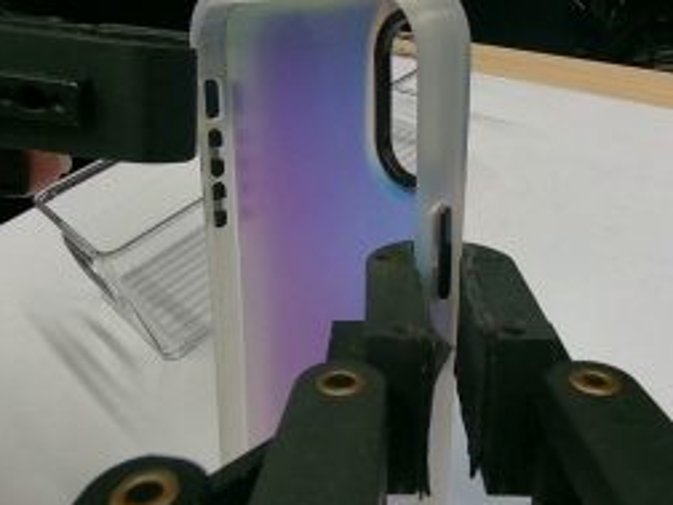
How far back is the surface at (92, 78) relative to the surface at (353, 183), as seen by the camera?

4.1 centimeters

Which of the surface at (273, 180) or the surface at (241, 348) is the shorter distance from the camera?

The surface at (273, 180)

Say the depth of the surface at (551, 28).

157.2 centimeters

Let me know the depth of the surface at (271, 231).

12.7 centimeters

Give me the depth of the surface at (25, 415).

30.2 centimeters

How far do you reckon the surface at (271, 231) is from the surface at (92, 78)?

6.4 centimeters

